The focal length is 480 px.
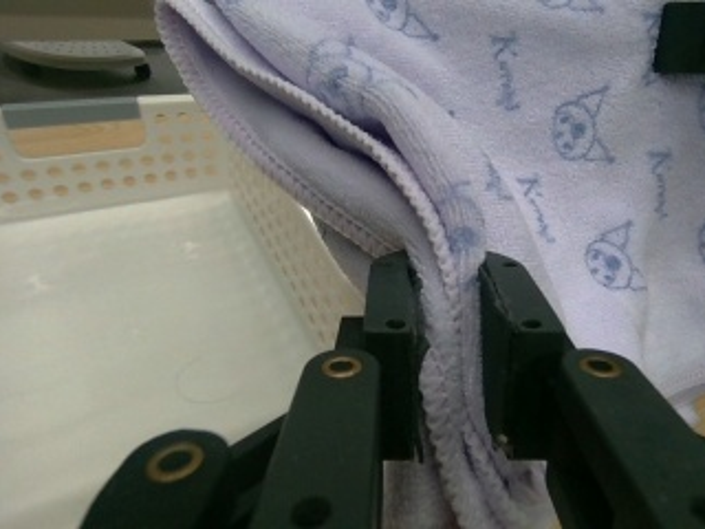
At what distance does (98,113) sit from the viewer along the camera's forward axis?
0.343m

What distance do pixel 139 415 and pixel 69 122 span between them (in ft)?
0.678

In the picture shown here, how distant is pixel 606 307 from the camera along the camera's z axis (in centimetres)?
15.8

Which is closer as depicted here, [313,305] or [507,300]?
[507,300]

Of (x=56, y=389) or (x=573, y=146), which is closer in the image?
(x=573, y=146)

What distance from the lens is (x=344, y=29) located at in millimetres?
123

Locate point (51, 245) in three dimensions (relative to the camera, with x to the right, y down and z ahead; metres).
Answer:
(-0.208, -0.013, 0.350)

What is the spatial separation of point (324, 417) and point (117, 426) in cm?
24.0

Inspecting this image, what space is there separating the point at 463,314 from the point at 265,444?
4.5 cm

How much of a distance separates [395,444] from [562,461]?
27 mm

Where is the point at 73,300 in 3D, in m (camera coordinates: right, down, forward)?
(-0.175, 0.023, 0.317)

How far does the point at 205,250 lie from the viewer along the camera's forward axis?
1.197ft

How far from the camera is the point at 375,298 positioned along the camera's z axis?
87 millimetres

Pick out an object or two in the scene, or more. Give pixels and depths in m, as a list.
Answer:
- folded hem (446,309): 0.093 m

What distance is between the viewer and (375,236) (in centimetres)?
11.0

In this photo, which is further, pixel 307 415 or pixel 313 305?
pixel 313 305

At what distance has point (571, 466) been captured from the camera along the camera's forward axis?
0.069 m

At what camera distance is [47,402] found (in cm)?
26.7
